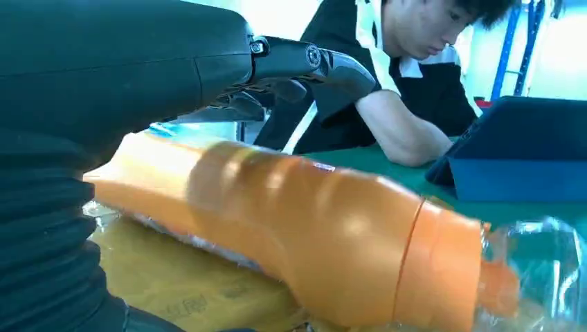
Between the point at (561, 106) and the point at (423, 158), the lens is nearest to the point at (561, 106).
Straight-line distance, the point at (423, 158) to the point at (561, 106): 0.175 metres.
